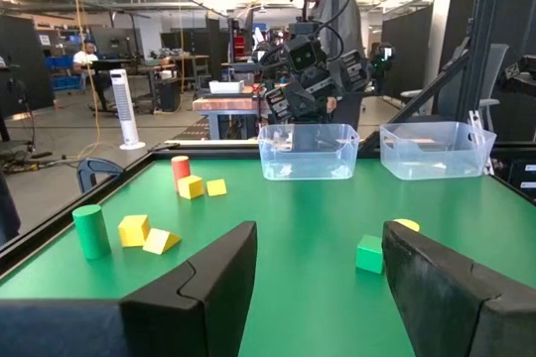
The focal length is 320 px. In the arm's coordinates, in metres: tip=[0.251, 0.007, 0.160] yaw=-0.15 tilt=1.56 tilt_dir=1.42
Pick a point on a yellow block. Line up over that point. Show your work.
Yellow block: at (134, 227)
Where the gripper would land: below the image
Offset right in the image: about -0.221 m
Offset up in the image: about 0.270 m
Image right, in the arm's axes = (cos(yaw), sin(yaw)) = (cos(-0.15), sin(-0.15)) = (0.989, -0.149)
Image up, in the arm's axes = (-sin(yaw), cos(yaw)) = (0.149, 0.989)
Move = offset right * image right + offset up * image up = -0.221 * (0.989, -0.149) + 0.270 * (0.149, 0.989) = (-0.178, 0.300) m
New position = tip + move = (0.251, 0.007) + (-0.178, 0.300) = (0.073, 0.307) m
Distance to move = sqrt((-0.178)^2 + 0.300^2) = 0.349 m
Lined up before moving (within 0.02 m)? 0.349 >= 0.02, so no
